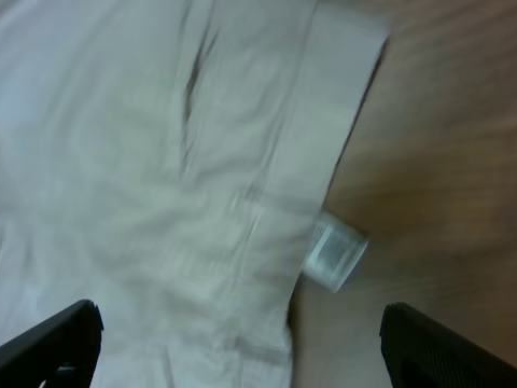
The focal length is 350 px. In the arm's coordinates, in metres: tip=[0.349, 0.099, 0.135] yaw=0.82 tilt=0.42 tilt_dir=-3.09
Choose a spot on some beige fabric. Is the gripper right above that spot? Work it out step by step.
Beige fabric: at (125, 128)
Where the gripper would land: (307, 216)
Error right in the image ≈ -0.140 m
Error up in the image ≈ 0.058 m
Image right, in the arm's axes = (cos(yaw), sin(yaw)) = (cos(0.82), sin(0.82)) = (0.682, 0.731)
Image up, in the arm's axes = (-sin(yaw), cos(yaw)) = (-0.731, 0.682)
Move = error right × image right + error up × image up = -0.140 × (0.682, 0.731) + 0.058 × (-0.731, 0.682) = (-0.138, -0.063) m
Goal = tip + move = (0.349, 0.099) + (-0.138, -0.063) = (0.211, 0.036) m
Length of the move = √((-0.138)² + (-0.063)²) = 0.152 m
Lined up (within 0.02 m)? 0.152 ≥ 0.02, so no
